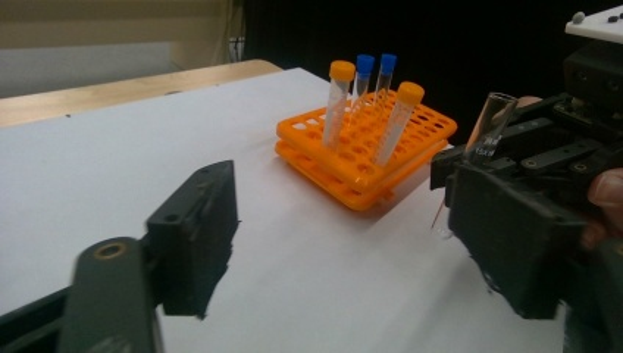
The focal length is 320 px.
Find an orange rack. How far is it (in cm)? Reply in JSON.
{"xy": [360, 181], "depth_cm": 28.8}
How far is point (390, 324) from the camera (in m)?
0.236
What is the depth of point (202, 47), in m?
1.831
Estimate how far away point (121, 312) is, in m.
0.050
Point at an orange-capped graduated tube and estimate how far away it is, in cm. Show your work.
Position in the image: (343, 68)
Endpoints: (327, 146), (344, 61)
Apparent size = sqrt((344 - 327)^2 + (146 - 61)^2) = 87 px
True size: about 8.0 cm
Depth = focal length * true size / apparent size = 320 * 8.0 / 87 = 29.4 cm
